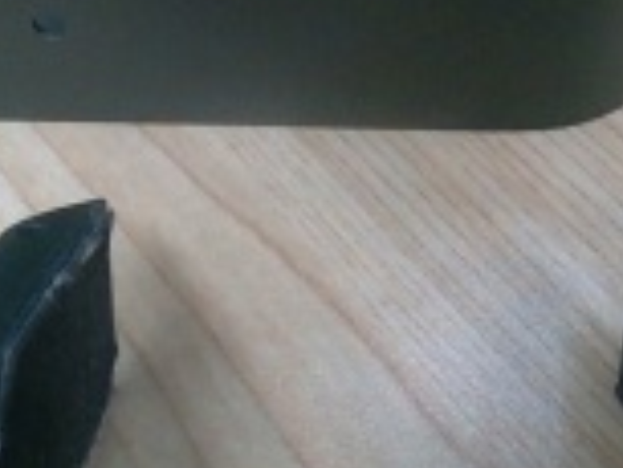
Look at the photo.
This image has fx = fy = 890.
Q1. So how far away from us is pixel <372, 197> in this picture? In mm, please. Tell me briefly.
A1. Somewhere near 121 mm.

Q2. So how far away from us is pixel <111, 441> in this picture? In mm, please. Tell me briefly.
A2. Somewhere near 104 mm.

Q3. So how far away from us is pixel <2, 63> in this picture? In mm, please. Tell me briefly.
A3. Somewhere near 116 mm.

Q4. So how far away from us is pixel <490, 14> in this picture? In mm, please. Tell me briefly.
A4. Somewhere near 106 mm.

